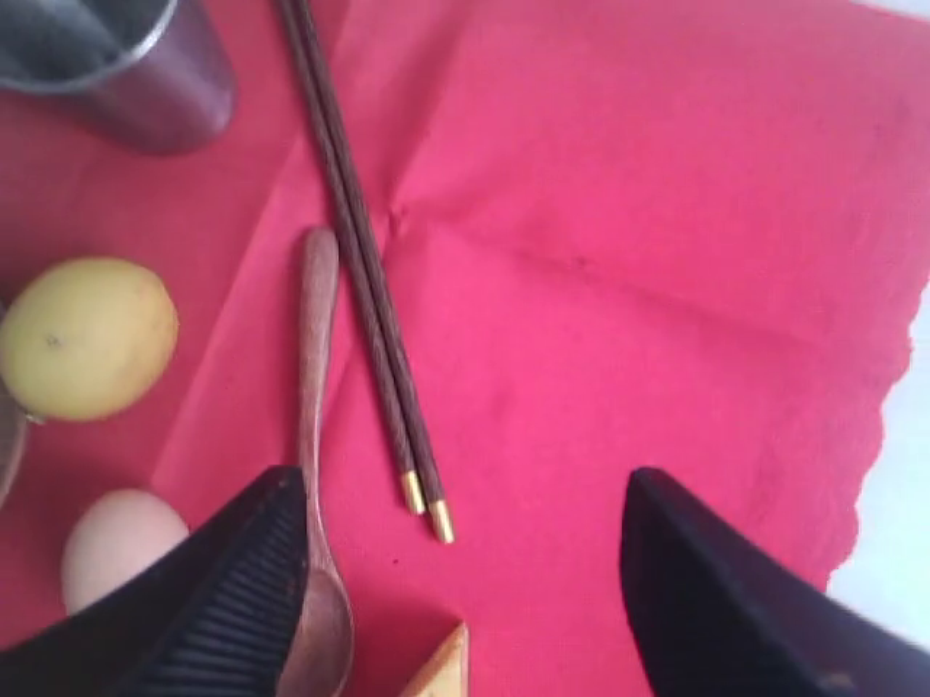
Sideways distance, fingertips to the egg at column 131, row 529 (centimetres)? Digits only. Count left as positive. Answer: +11.0
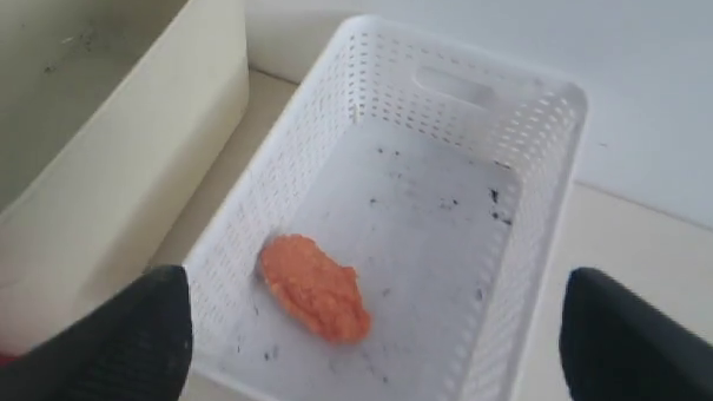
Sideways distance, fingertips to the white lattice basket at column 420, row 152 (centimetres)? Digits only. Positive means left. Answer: -3.2
